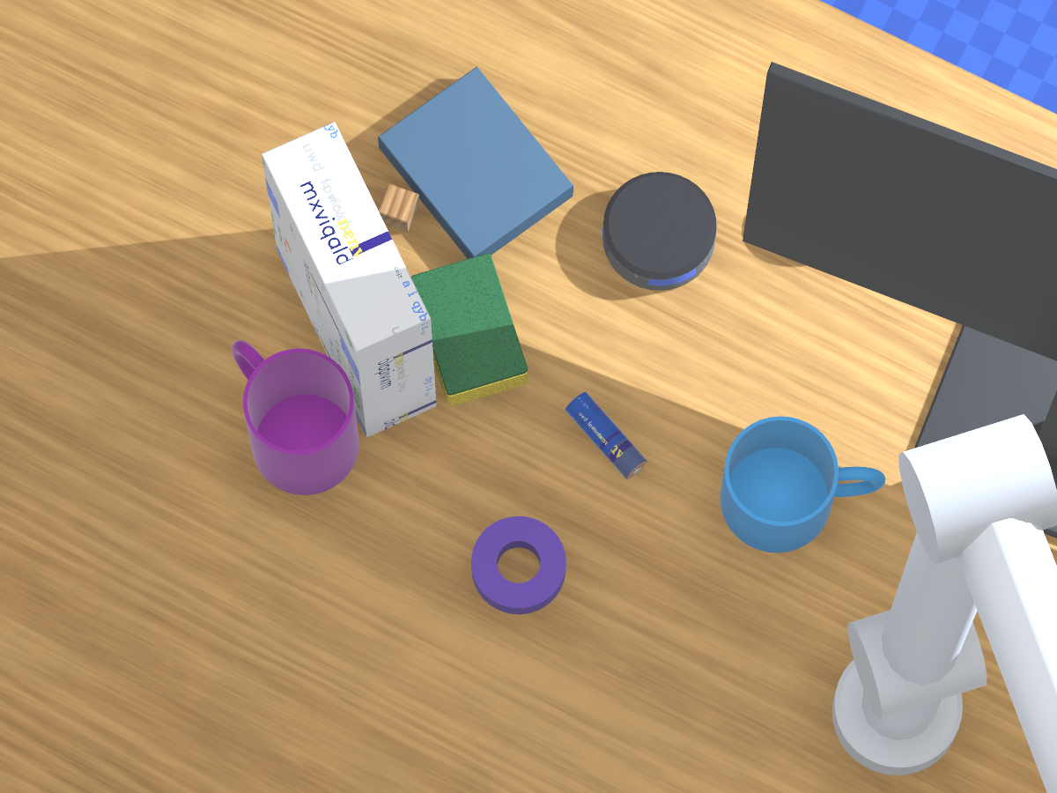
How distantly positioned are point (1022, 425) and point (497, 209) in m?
0.780

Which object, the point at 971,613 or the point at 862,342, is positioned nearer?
the point at 971,613

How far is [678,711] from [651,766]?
45 millimetres

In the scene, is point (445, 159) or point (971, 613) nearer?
point (971, 613)

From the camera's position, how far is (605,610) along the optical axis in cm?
328.2

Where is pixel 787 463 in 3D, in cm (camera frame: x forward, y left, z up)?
(331.0, -19.2, -5.0)

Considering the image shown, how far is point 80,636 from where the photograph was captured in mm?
3276

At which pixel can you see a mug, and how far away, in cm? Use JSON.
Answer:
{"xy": [299, 418], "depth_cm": 332.0}

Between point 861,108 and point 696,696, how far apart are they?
1.856 ft

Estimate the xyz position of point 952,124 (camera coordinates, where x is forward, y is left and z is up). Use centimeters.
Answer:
(339.2, -32.3, 20.7)

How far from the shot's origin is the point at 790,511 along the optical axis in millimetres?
3300

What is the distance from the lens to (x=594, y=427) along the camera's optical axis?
130.00 inches

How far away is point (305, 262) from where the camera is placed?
10.461ft

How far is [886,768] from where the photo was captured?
3.225 meters

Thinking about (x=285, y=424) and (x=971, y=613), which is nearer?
(x=971, y=613)

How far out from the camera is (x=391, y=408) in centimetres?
327.9

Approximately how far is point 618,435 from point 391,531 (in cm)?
18.3

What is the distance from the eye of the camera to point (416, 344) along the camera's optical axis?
316.2cm
